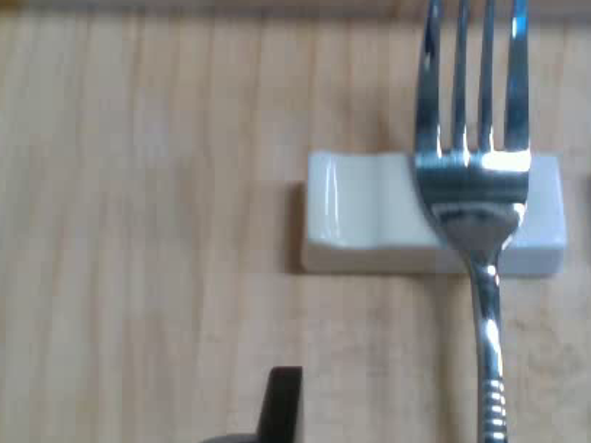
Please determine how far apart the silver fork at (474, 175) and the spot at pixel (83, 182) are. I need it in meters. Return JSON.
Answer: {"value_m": 0.119}
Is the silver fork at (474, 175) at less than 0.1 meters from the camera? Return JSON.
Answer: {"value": false}
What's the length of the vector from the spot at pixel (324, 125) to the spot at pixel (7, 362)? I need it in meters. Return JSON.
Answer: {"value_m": 0.119}
